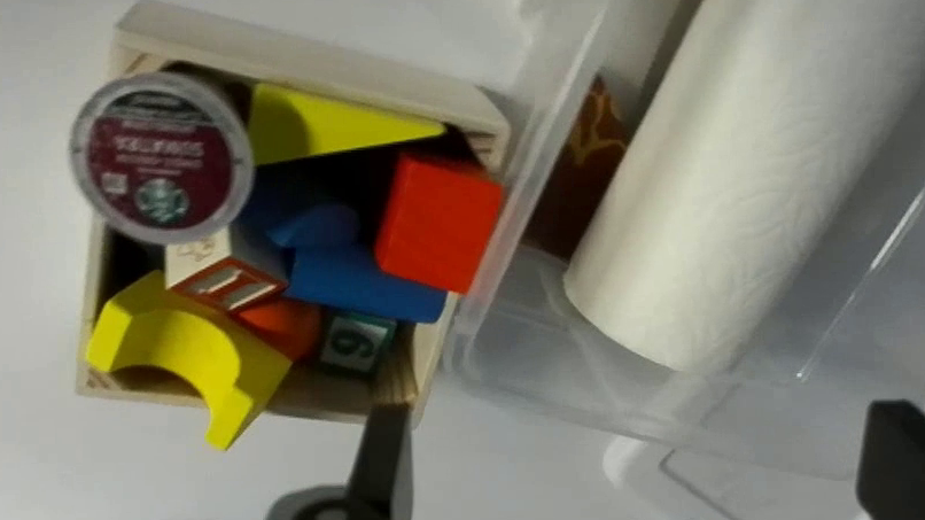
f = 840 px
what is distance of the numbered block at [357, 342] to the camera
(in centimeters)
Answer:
35.1 centimeters.
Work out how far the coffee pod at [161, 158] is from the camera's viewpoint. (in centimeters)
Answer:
24.1 centimeters.
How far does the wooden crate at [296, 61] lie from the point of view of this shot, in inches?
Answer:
11.1 inches.
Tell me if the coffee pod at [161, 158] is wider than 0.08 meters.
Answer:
No.
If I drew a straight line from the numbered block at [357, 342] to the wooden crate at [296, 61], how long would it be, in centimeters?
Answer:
11.8 centimeters.
